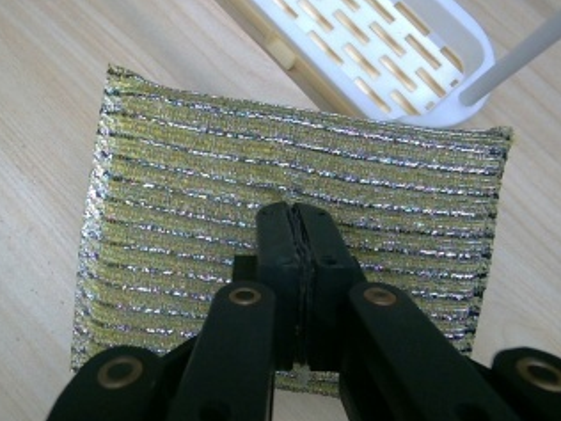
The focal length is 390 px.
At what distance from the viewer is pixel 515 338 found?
0.182m

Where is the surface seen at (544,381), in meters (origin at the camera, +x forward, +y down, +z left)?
(0.058, 0.025, -0.038)

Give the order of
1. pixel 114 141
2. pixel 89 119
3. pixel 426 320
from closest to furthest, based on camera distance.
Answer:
pixel 426 320
pixel 114 141
pixel 89 119

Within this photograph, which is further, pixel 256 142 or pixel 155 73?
pixel 155 73

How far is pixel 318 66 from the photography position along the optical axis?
0.590 ft

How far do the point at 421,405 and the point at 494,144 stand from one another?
100 millimetres

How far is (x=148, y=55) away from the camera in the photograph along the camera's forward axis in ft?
0.620

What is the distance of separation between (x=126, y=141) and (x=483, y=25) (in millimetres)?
196

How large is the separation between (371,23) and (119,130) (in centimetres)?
13.4

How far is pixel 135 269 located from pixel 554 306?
188mm

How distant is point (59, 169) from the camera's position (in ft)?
0.575

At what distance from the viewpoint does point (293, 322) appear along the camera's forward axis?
0.080m

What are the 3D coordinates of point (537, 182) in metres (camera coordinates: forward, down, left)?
(0.197, -0.014, -0.126)

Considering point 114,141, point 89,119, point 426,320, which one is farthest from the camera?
point 89,119

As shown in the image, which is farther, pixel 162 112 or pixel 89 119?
pixel 89 119

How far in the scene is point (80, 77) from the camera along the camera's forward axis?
184 mm

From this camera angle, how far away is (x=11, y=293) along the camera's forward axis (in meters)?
0.164

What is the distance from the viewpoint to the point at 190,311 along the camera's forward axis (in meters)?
0.120

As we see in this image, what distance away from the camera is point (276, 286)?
79mm

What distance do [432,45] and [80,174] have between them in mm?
177

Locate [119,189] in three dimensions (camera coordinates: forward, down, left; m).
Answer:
(0.117, -0.007, 0.050)

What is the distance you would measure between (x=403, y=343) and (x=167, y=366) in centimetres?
3.7
